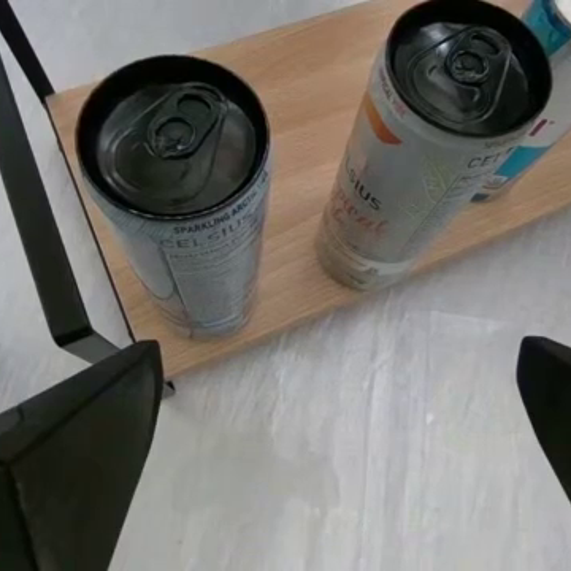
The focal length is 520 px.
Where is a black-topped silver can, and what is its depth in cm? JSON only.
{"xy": [172, 137], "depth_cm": 14.8}
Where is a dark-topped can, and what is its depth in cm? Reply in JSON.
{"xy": [457, 92], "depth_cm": 16.2}
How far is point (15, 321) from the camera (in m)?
0.319
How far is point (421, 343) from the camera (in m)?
0.338
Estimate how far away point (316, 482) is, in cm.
30.5
